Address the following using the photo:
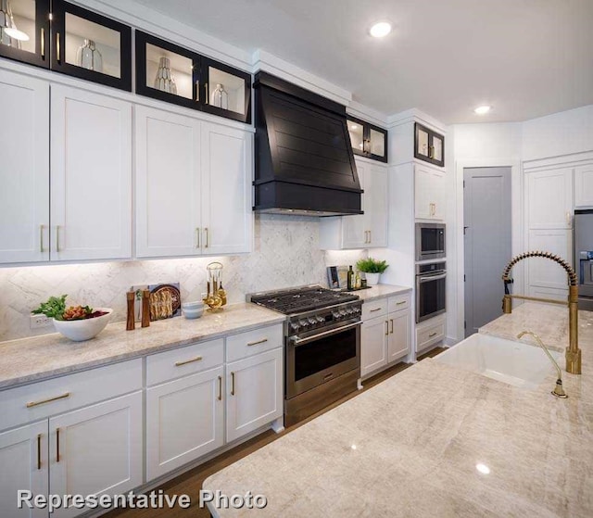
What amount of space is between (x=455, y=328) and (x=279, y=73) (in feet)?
12.7

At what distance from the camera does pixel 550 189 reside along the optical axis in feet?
12.6

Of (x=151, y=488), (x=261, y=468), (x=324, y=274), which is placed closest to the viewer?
(x=261, y=468)

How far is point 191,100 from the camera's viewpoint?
221 centimetres

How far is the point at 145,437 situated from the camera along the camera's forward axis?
1.75m

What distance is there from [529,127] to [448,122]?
3.35 ft

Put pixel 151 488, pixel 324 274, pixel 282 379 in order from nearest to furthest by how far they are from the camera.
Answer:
1. pixel 151 488
2. pixel 282 379
3. pixel 324 274

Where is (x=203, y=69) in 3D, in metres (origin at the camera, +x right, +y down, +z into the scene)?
(-0.69, -1.41, 2.28)

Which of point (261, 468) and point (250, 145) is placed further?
point (250, 145)

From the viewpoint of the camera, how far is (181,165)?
2166 millimetres

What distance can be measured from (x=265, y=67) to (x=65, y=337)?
2428 millimetres

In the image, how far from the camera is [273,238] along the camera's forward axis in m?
3.05

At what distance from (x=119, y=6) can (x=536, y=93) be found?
3.90 m

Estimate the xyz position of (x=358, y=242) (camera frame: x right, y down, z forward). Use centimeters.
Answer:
(71, -19, 350)

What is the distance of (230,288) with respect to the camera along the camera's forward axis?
2.73m

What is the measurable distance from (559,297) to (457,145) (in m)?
2.35

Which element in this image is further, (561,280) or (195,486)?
(561,280)

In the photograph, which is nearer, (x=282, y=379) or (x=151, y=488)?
(x=151, y=488)

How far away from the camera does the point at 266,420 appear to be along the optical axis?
7.55 feet

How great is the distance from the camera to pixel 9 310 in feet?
5.89

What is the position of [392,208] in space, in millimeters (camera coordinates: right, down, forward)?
(1216, -646, 3875)

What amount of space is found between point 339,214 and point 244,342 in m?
1.65

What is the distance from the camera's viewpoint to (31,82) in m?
1.62
